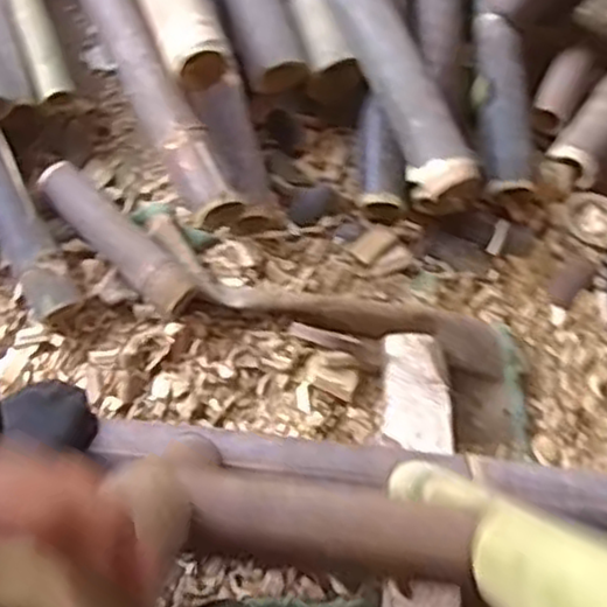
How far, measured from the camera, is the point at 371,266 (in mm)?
987

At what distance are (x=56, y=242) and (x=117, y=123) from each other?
19.4cm

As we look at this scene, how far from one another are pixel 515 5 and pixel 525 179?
224mm

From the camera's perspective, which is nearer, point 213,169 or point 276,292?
point 213,169

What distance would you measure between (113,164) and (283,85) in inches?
8.99

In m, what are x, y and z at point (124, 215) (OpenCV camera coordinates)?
(-0.208, -0.103, 0.944)

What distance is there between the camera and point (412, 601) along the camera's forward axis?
84.5 cm

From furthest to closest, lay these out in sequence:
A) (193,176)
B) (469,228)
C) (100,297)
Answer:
(469,228), (100,297), (193,176)

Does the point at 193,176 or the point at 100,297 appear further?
the point at 100,297

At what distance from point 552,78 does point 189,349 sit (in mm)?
573

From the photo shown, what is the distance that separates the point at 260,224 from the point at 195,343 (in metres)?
0.167

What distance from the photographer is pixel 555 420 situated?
981mm

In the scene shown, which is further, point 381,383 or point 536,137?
point 536,137

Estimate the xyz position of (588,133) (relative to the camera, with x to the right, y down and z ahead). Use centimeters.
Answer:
(33.4, -20.7, 106.1)

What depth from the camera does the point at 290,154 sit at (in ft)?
3.406

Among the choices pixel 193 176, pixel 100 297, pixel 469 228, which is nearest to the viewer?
pixel 193 176

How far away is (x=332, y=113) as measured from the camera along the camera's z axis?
1041 millimetres

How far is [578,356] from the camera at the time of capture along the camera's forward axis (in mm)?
1009

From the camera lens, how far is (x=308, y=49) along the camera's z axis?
1.008 m

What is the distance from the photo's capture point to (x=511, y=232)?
104.0cm

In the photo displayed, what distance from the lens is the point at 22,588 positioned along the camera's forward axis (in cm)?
20.6

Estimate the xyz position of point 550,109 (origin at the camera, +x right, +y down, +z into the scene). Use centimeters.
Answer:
(29.5, -24.1, 107.2)

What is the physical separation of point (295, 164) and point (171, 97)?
0.705 feet
